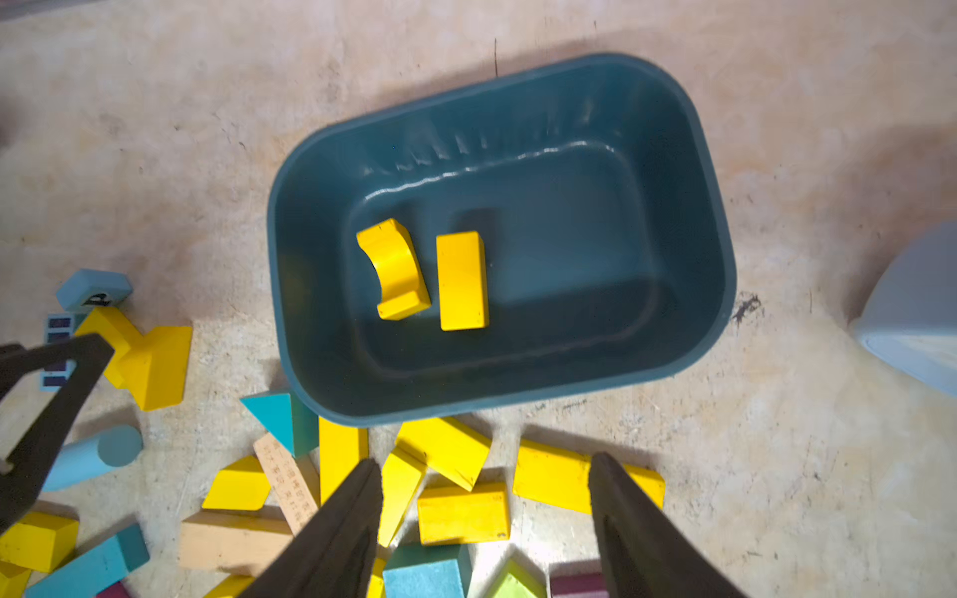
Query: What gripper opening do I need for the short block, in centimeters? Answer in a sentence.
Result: The real width of the short block is roughly 3.1 cm.
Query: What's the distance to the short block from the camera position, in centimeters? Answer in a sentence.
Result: The short block sits 21.6 cm from the camera.
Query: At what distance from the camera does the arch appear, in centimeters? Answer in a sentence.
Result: The arch is at a depth of 23.3 cm.
